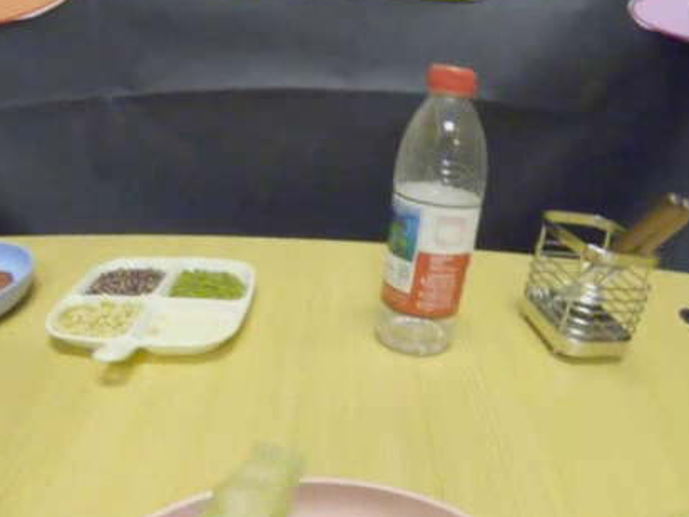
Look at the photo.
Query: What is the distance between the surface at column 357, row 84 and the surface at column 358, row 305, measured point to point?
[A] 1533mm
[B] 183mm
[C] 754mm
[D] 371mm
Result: D
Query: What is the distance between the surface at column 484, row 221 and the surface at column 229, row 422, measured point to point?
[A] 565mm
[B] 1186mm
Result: A
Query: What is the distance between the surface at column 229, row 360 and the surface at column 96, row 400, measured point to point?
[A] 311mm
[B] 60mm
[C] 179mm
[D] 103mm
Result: D
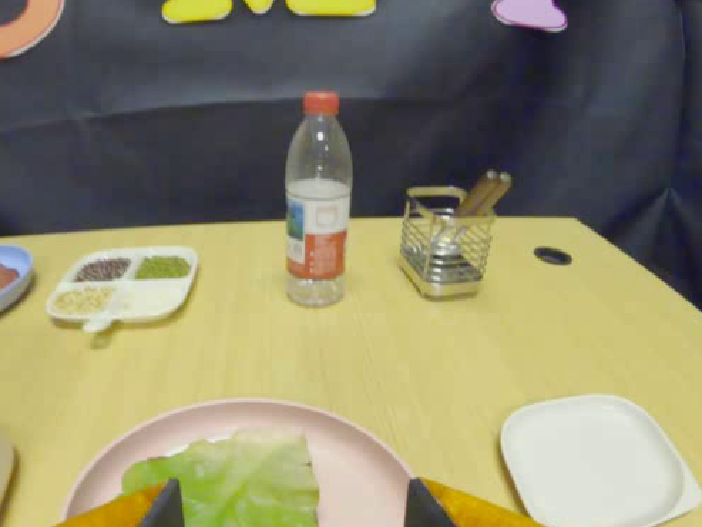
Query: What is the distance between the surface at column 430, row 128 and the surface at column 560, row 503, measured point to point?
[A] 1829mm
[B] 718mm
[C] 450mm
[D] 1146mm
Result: B
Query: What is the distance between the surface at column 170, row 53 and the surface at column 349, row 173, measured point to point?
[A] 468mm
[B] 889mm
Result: A
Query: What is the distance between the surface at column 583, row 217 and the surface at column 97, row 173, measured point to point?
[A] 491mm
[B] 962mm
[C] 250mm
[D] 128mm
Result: B
